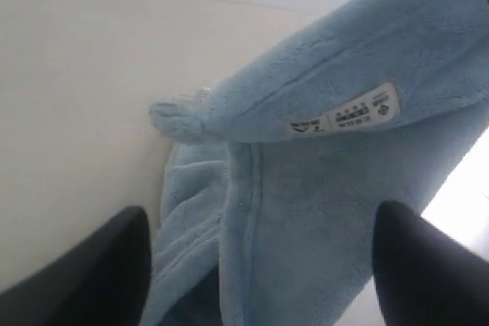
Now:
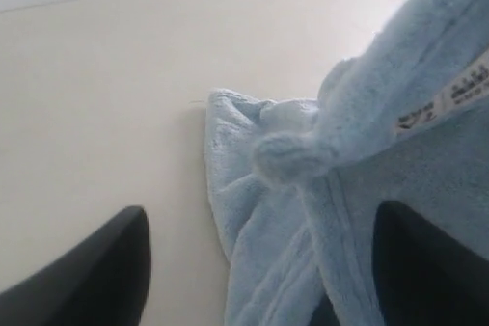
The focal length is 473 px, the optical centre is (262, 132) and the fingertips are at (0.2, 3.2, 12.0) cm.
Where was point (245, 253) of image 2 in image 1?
[178, 219]
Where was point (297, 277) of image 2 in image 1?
[210, 237]
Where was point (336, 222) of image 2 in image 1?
[248, 194]
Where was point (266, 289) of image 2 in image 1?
[181, 242]
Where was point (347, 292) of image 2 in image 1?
[235, 250]
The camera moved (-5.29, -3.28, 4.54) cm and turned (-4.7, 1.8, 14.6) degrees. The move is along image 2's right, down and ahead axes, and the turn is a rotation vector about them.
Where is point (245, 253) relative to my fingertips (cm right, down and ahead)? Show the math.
In image 1: (178, 219)
Lens distortion: small
Corrected for the turn = (178, 219) rotated by (4.7, -1.8, -14.6) degrees = (184, 200)
Shift in x = 184 - 245 = -61 px
Pixels from centre = 184 - 262 = -78 px
Depth = (focal length * move right - pixels from centre * move ahead) / shift = (473 * (-5.29) - (-78) * 4.54) / (-61) = (-2502.17 - (-354.12)) / (-61) = -2148.05 / (-61) = 35.2 cm
Right of the camera = (x - centre x) * depth / focal length = (245 - 262) * 35.2 / 473 = -1.3 cm
Down from the camera = (y - centre y) * depth / focal length = (253 - 132) * 35.2 / 473 = 9.0 cm
Offset = (right, down, depth) - fingertips = (-1.3, 9.0, 35.2) - (0.2, 3.2, 12.0) = (-1.5, 5.8, 23.2) cm
Is that point where the fingertips would close? no
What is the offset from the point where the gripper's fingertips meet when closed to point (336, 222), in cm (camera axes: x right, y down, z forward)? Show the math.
In image 1: (248, 194)
Lens distortion: small
Corrected for the turn = (248, 194) rotated by (4.7, -1.8, -14.6) degrees = (245, 159)
Shift in x = 245 - 336 = -91 px
Pixels from centre = 245 - 262 = -17 px
Depth = (focal length * move right - pixels from centre * move ahead) / shift = (473 * (-5.29) - (-17) * 4.54) / (-91) = (-2502.17 - (-77.18)) / (-91) = -2424.99 / (-91) = 26.6 cm
Right of the camera = (x - centre x) * depth / focal length = (336 - 262) * 26.6 / 473 = 4.2 cm
Down from the camera = (y - centre y) * depth / focal length = (222 - 132) * 26.6 / 473 = 5.1 cm
Offset = (right, down, depth) - fingertips = (4.2, 5.1, 26.6) - (0.2, 3.2, 12.0) = (4.0, 1.9, 14.6) cm
Is that point where the fingertips would close? no
